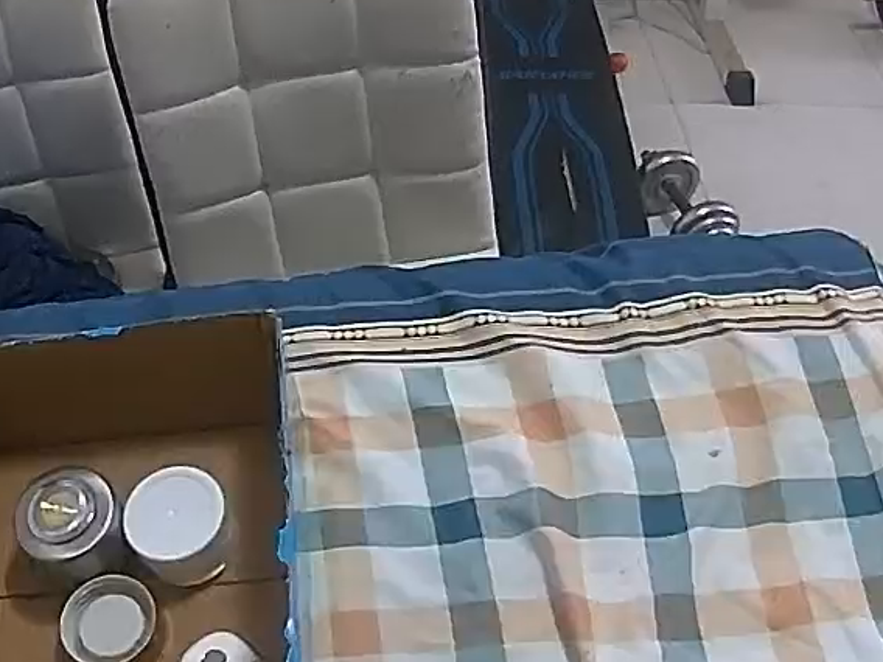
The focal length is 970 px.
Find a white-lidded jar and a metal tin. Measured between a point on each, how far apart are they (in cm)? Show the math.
White-lidded jar: pixel (174, 521), depth ≈ 58.1 cm
Metal tin: pixel (66, 513), depth ≈ 57.2 cm
Difference across the image ≈ 6.8 cm
Depth difference = 58.1 - 57.2 = 0.9 cm
Distance = √(difference across the image² + depth difference²) = √(6.8² + 0.9²) = 6.9 cm
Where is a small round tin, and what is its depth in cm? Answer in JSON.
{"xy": [108, 622], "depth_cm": 56.5}
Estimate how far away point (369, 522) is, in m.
0.623
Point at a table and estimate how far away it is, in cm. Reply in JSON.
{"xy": [649, 595], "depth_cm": 57.8}
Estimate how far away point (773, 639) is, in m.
0.553
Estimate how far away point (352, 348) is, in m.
0.698
